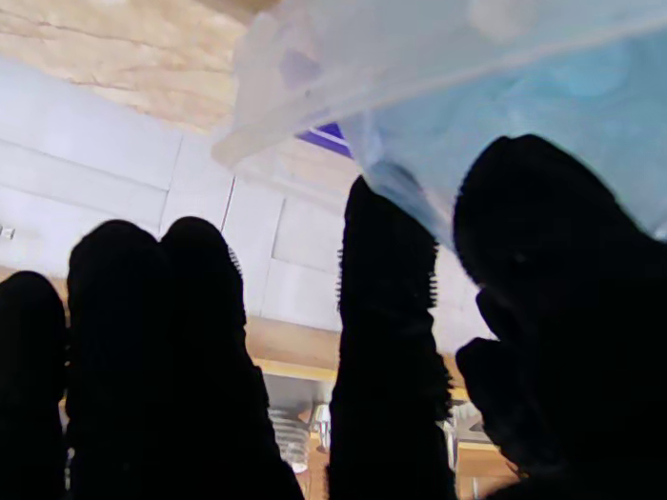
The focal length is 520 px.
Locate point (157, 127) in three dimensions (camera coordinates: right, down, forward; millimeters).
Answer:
(-122, -85, 345)

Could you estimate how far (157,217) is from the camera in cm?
35.9

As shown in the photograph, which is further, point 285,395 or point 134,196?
point 285,395

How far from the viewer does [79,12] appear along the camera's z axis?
0.200 meters

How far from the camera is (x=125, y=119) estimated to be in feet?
1.076

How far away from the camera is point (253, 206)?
1.363ft

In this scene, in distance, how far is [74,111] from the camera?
30.7 cm

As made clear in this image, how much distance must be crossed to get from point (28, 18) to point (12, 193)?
129 mm

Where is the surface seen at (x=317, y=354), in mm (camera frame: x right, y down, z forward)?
(-16, 94, 470)

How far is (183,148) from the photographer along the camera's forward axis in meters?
0.361

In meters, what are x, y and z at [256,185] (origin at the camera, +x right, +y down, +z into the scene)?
(-0.062, -0.052, 0.413)

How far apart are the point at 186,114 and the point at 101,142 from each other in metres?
0.072

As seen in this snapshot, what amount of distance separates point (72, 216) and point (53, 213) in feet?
0.041

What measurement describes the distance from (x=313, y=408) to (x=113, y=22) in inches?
14.67

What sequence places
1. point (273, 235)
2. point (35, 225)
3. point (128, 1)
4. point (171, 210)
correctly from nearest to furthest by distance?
point (128, 1)
point (35, 225)
point (171, 210)
point (273, 235)

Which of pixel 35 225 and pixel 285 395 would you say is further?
pixel 285 395

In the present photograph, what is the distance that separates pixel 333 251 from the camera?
0.474m

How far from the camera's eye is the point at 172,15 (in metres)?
0.194

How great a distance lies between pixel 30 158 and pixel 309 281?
0.248 metres

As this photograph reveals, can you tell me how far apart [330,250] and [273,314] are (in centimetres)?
7.8

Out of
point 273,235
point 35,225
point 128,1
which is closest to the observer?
point 128,1

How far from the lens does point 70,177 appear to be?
31.7 cm
